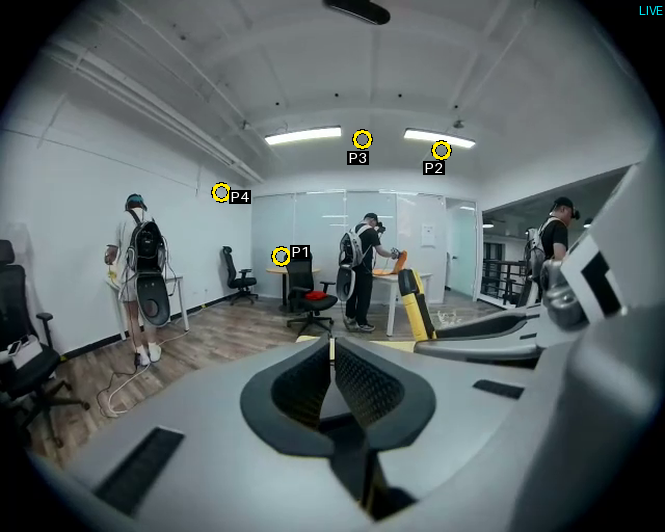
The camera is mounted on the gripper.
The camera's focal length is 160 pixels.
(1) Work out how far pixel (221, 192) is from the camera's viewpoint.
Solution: Roughly 2.83 metres.
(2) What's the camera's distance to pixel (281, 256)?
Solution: I'd estimate 3.57 metres.
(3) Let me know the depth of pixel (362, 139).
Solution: Its depth is about 3.11 metres.
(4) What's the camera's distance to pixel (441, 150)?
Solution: Close to 2.93 metres.
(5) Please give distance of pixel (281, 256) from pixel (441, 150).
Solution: About 4.78 metres apart.
